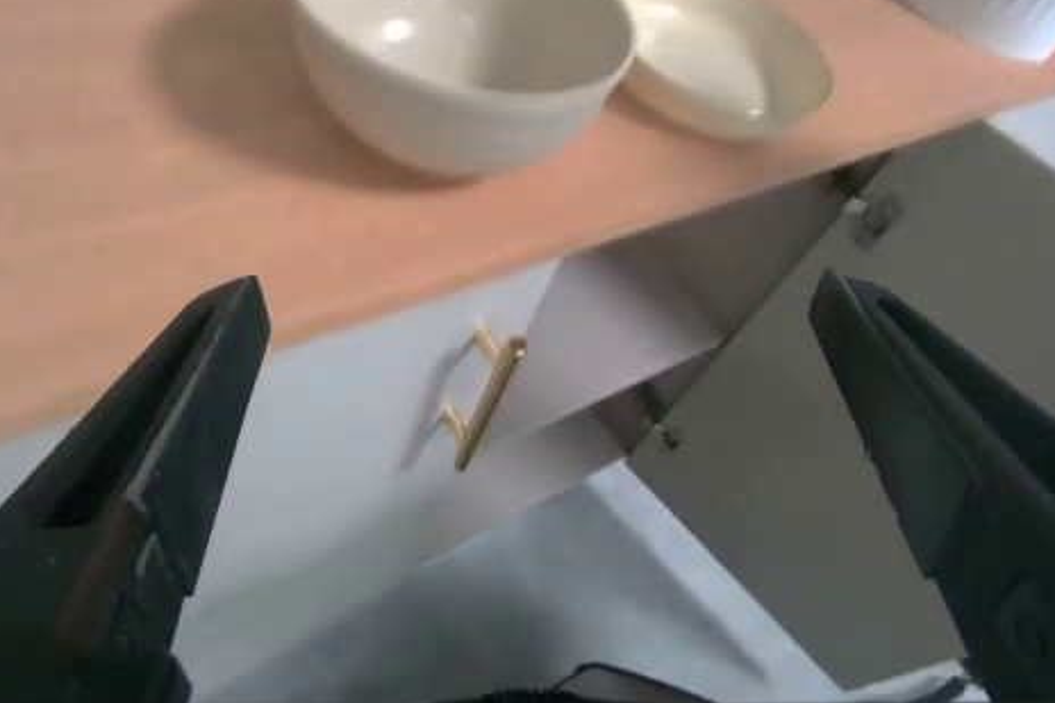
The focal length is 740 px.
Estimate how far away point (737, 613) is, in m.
1.087
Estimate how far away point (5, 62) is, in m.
0.299
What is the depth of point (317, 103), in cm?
33.1
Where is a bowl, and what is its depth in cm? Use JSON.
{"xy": [462, 26], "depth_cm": 37.0}
